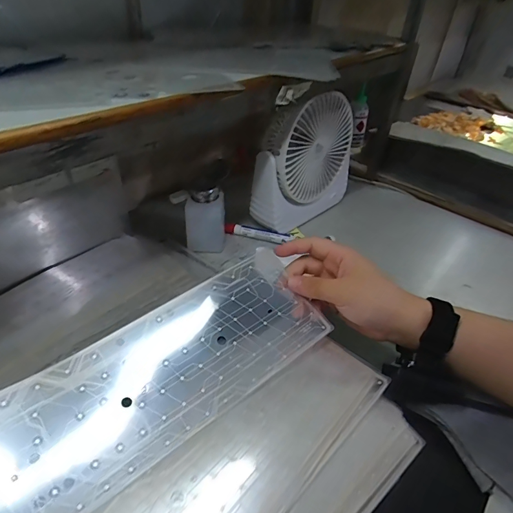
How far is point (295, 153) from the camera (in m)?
0.527
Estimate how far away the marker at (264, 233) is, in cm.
55.6
